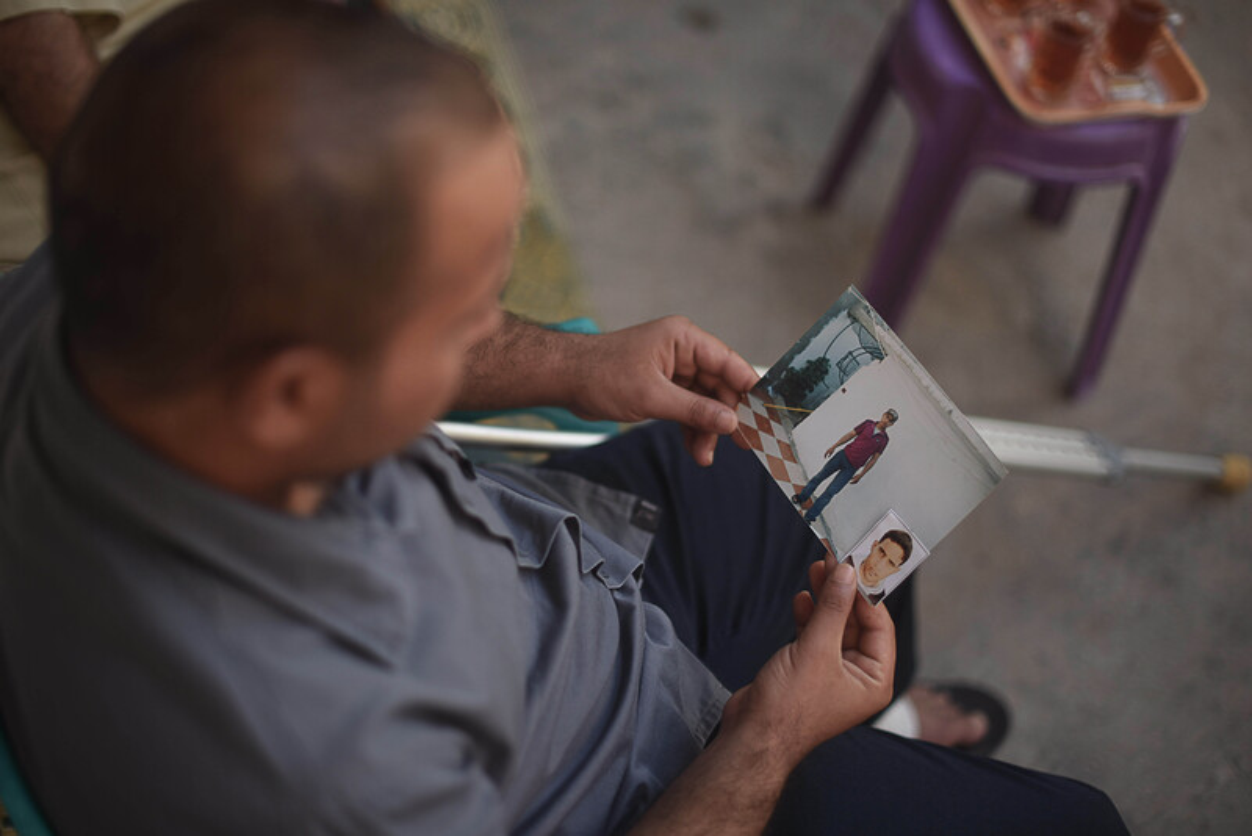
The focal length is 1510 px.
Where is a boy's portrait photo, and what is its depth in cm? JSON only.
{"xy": [886, 558], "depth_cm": 102.4}
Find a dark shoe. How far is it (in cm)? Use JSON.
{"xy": [978, 706], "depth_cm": 146.0}
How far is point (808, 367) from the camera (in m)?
1.07
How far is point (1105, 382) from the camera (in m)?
1.92
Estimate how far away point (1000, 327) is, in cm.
195.3
